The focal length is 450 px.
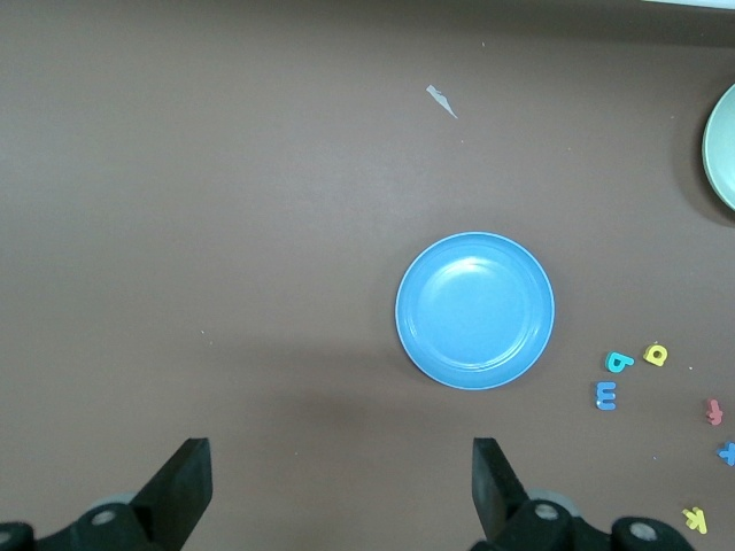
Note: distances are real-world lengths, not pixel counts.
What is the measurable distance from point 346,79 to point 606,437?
1.887 feet

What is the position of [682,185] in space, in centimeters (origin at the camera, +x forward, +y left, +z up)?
(56.6, -40.0, 12.2)

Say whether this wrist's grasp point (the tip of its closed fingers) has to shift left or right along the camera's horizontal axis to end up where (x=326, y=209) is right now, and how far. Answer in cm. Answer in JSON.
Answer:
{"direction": "left", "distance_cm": 4.6}

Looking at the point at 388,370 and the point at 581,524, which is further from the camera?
the point at 388,370

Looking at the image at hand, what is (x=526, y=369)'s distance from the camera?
21.84 inches

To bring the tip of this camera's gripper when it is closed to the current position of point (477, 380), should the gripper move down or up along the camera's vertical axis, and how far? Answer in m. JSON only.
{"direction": "down", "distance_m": 0.064}

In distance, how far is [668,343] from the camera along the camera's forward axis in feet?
1.889

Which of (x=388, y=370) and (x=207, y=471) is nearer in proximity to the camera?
(x=207, y=471)

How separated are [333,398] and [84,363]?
1.087 ft

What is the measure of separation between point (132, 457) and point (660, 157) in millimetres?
792

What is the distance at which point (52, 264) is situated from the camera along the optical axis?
574mm

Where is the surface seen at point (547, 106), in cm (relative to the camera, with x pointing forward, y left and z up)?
(56.1, -22.4, 22.2)

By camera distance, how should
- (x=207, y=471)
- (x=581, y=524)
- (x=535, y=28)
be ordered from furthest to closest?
(x=535, y=28)
(x=207, y=471)
(x=581, y=524)

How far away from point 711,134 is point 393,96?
399 millimetres

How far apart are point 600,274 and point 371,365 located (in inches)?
12.51

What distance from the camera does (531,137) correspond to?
0.563 metres

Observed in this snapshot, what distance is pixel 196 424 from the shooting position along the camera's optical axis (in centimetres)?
58.3

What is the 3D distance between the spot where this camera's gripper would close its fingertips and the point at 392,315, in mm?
413

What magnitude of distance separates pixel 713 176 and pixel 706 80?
122 millimetres

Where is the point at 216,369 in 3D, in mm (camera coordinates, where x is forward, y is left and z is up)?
(579, 202, -115)

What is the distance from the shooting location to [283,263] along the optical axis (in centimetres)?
57.2

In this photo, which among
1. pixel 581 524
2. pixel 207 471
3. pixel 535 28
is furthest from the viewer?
pixel 535 28

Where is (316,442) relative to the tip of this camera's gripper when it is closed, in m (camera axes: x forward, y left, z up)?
(0.419, 0.061, -0.151)

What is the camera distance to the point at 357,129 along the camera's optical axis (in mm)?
563

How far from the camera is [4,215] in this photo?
22.48 inches

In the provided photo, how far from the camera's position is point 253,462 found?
23.04 inches

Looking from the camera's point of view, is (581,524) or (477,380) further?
(477,380)
